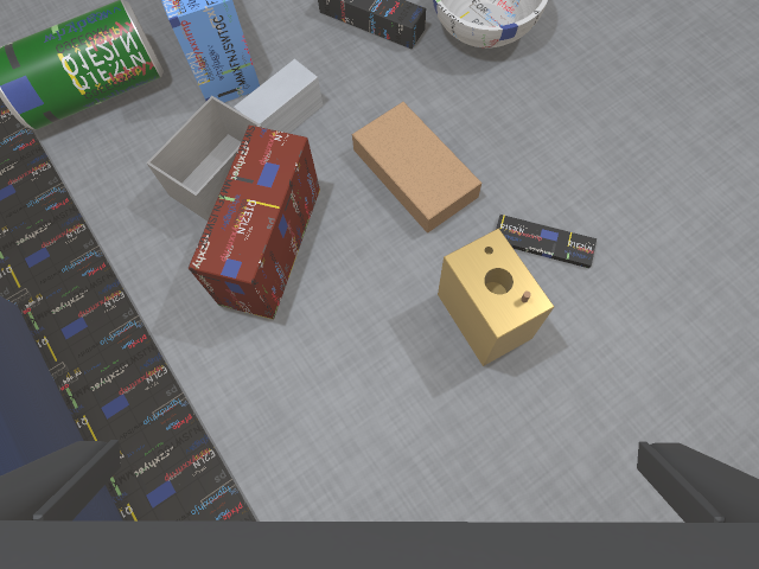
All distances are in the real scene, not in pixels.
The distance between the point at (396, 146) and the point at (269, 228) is 13.7 cm.
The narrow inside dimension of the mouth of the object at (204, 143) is 4.6 cm.
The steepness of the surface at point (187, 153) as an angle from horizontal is 90 deg.
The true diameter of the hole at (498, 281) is 1.8 cm.
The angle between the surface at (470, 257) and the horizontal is 0 deg.
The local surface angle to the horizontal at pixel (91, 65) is 55 deg.
